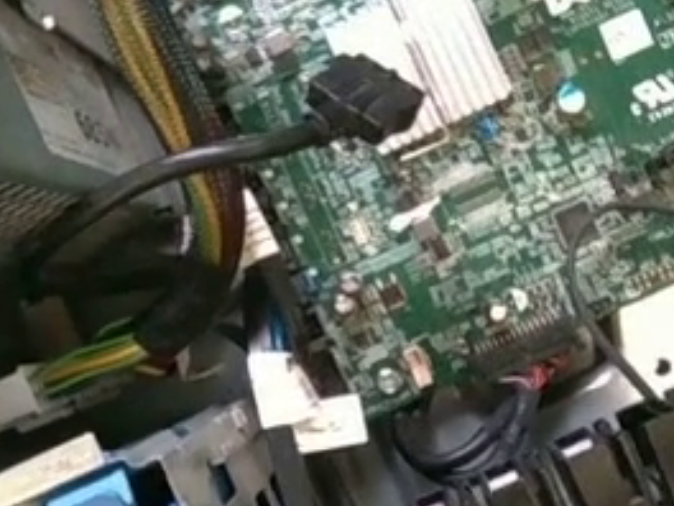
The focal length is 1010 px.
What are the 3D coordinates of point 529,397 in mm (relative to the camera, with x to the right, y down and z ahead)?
(58, 44, 299)

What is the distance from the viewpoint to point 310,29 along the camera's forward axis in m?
0.319

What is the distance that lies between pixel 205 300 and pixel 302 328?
0.030m

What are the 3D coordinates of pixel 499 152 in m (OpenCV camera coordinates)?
(0.050, -0.030, 0.313)

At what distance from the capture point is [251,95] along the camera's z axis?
31.9cm

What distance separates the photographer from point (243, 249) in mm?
254

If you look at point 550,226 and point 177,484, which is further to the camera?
point 550,226

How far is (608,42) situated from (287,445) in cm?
15.8

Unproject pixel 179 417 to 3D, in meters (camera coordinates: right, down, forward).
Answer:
(-0.046, 0.049, 0.294)

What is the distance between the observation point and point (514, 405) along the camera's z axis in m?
0.301

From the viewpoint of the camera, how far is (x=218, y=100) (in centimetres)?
32.0

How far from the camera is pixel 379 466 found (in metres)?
0.326

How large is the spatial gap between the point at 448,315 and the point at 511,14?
9.3 cm

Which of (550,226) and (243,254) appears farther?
(550,226)

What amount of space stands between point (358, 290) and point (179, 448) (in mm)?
124

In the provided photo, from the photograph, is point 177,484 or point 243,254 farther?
point 243,254

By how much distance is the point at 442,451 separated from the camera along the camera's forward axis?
1.042 feet

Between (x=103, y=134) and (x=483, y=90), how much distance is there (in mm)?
111

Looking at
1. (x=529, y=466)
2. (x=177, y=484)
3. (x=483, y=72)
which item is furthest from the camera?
(x=483, y=72)

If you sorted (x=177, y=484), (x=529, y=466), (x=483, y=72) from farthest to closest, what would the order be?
(x=483, y=72) > (x=529, y=466) > (x=177, y=484)

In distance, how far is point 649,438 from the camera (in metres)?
0.234

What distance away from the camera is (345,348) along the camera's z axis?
0.315 metres

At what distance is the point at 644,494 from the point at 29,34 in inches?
7.09
